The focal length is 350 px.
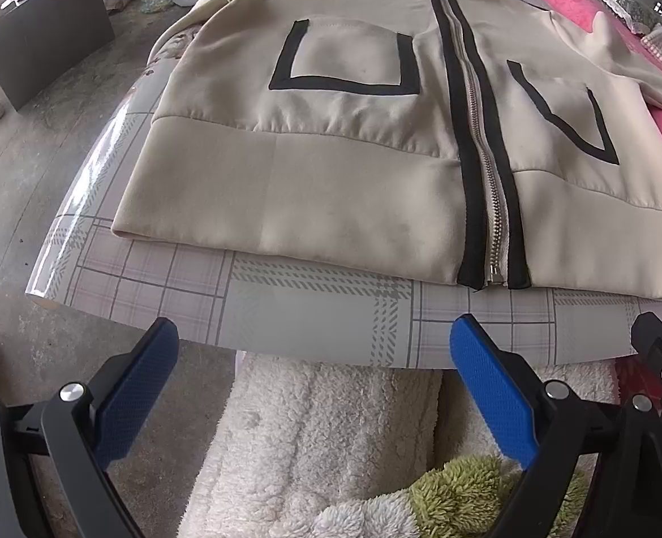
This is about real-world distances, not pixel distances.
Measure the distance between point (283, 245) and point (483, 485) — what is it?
0.169m

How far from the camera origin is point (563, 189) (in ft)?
0.708

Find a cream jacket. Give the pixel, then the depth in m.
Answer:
(370, 160), 0.216 m

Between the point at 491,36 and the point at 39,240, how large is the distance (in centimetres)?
106.0

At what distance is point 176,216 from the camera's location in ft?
0.613

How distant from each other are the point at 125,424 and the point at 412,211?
0.177 m

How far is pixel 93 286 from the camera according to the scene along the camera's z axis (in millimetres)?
177

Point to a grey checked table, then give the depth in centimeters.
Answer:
[313,313], 18.4 centimeters

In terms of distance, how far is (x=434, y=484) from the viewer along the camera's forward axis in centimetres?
15.0

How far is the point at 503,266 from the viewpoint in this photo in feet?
0.634

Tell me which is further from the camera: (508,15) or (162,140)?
(508,15)

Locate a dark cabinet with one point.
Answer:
(42, 35)

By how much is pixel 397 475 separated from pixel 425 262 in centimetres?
13.7

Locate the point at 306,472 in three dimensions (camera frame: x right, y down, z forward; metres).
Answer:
(-0.013, 0.120, 0.179)

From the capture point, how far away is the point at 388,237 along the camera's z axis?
0.189m

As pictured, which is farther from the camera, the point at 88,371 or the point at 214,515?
the point at 88,371

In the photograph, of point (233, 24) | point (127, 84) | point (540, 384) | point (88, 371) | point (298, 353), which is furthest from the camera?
point (127, 84)

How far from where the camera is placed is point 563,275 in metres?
0.190

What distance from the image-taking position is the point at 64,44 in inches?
33.60

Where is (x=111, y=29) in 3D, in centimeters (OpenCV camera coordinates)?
(-93.8, -98.8, 99.0)
